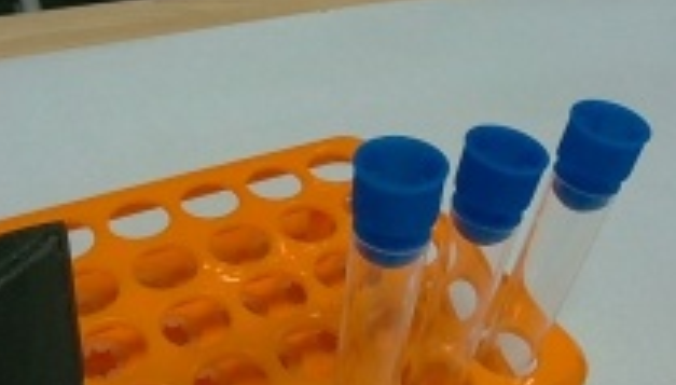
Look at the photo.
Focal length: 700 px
**Depth of the spot at x=224, y=296 from the viewer in m? Reply in plain English.**
Seen from the camera, the spot at x=224, y=296 lies at a depth of 0.190 m.

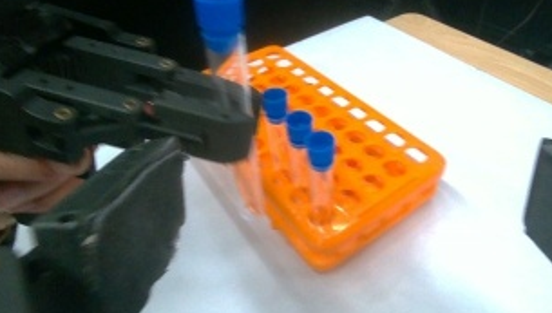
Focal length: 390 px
**Depth of the spot at x=114, y=198 from the viewer in m? Reply in plain English.**
Seen from the camera, the spot at x=114, y=198 lies at a depth of 0.067 m.

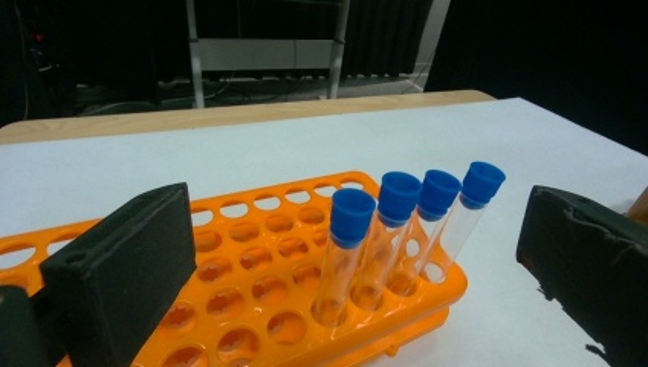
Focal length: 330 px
**Depth of the spot at x=156, y=164 from the viewer in m? Reply in plain English.**
Seen from the camera, the spot at x=156, y=164 lies at a depth of 0.323 m.

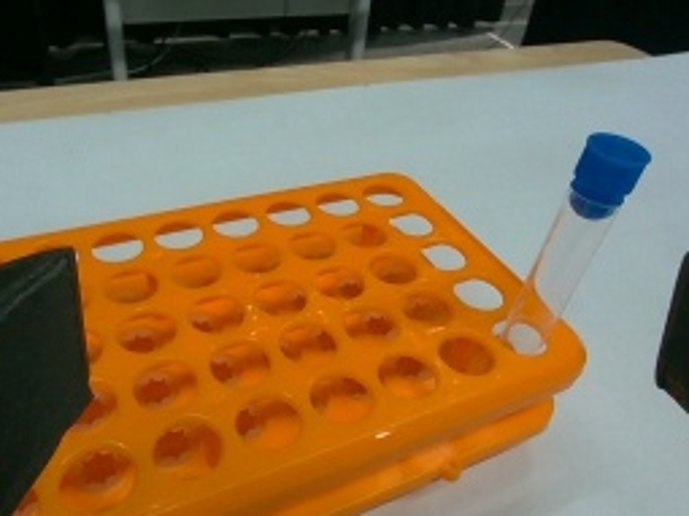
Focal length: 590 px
**Depth of the spot at x=144, y=268 from the viewer in m? Reply in plain English.**
Seen from the camera, the spot at x=144, y=268 lies at a depth of 0.202 m.

